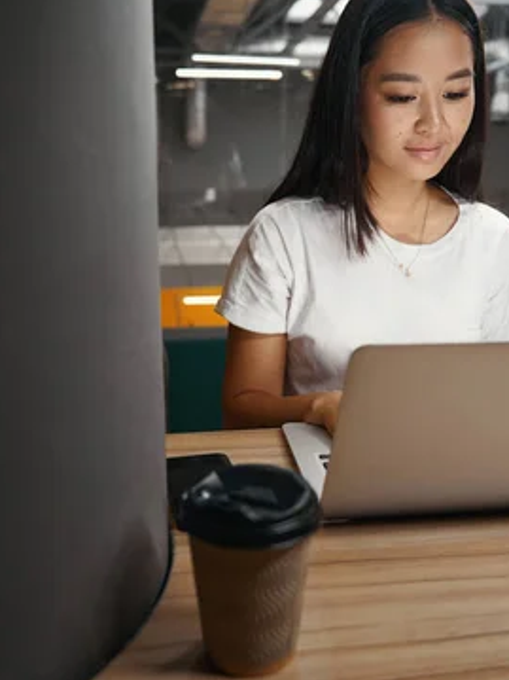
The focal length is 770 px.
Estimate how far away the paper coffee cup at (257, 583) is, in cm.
61.2
